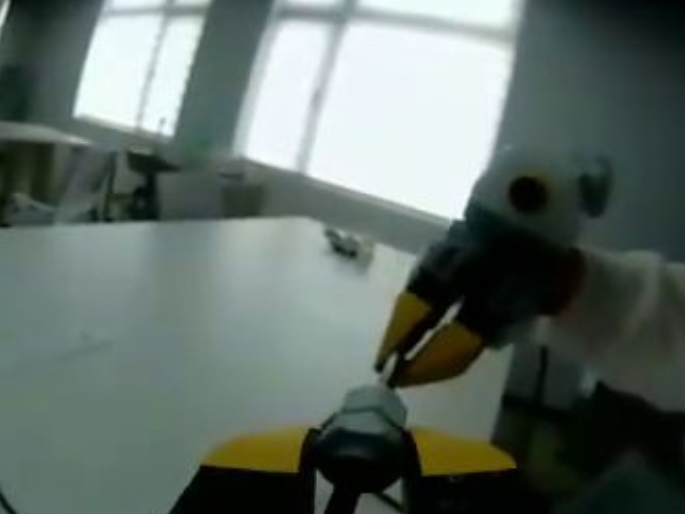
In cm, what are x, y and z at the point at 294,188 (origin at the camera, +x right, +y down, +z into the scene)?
(-30.7, -43.7, 278.1)

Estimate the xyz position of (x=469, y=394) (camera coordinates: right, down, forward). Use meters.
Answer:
(0.243, 0.268, 0.800)

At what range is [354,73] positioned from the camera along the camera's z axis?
252.8 centimetres

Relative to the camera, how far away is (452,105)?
232.5 centimetres

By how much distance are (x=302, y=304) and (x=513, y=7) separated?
6.983 ft

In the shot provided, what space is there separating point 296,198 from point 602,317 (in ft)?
8.441

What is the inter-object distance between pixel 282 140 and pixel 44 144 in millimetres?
1845

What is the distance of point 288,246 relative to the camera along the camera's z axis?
1.605 metres

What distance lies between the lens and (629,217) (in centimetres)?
195.7

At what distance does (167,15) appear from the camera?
9.899 feet

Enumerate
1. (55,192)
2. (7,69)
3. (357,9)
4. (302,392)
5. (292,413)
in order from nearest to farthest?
(292,413) < (302,392) < (357,9) < (55,192) < (7,69)

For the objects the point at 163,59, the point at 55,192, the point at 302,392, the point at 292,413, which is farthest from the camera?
the point at 163,59

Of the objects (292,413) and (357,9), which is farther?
(357,9)

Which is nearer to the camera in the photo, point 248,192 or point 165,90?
point 248,192

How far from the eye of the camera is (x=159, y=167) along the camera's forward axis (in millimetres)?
2904

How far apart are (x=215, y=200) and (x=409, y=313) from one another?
1.652m

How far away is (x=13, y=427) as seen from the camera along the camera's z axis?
0.371 metres

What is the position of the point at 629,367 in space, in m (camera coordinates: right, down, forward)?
(0.230, 0.093, 0.293)

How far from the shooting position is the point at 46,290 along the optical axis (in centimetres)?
70.7

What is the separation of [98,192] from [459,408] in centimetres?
209.6

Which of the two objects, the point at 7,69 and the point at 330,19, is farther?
the point at 7,69

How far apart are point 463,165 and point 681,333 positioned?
7.223ft

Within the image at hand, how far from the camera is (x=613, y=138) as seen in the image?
76.28 inches
